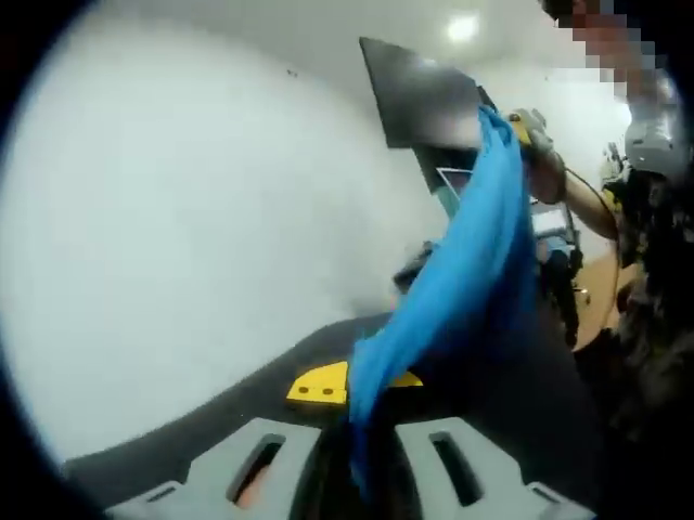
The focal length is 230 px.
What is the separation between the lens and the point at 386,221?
1.538m

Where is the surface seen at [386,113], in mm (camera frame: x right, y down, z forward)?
(88, -369, 487)

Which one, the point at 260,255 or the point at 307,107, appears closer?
the point at 260,255

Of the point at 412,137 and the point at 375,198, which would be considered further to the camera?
the point at 375,198

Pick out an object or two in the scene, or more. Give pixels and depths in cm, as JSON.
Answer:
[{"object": "dark grey tabletop", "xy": [260, 394], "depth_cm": 39.3}, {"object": "plain white wall", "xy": [195, 217], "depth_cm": 53.8}]

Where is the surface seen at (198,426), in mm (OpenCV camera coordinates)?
(-300, 327, 283)

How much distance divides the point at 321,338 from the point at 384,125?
62.4 centimetres

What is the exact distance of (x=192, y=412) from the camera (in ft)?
1.152

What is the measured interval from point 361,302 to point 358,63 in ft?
6.496

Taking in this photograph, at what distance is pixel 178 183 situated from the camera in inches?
19.79

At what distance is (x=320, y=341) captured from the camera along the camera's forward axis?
0.637m

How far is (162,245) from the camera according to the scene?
438 mm

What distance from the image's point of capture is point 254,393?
405mm

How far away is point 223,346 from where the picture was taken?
0.509 m

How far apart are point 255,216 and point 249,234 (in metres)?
0.075

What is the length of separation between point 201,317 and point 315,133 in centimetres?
112.4

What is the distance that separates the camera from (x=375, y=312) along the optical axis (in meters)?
1.141

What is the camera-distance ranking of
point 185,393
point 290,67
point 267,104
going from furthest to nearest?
point 290,67 → point 267,104 → point 185,393
